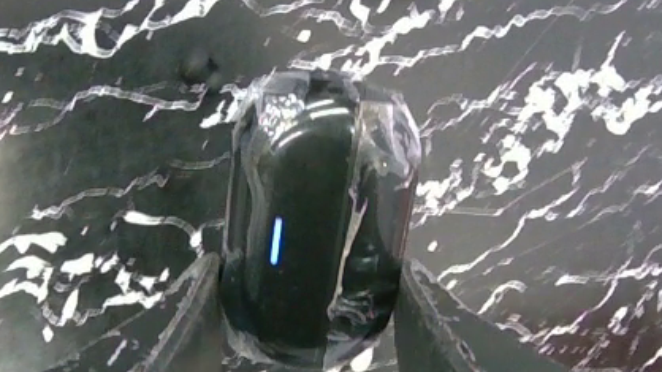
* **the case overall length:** 6.4cm.
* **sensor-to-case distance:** 12.3cm.
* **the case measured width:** 3.8cm.
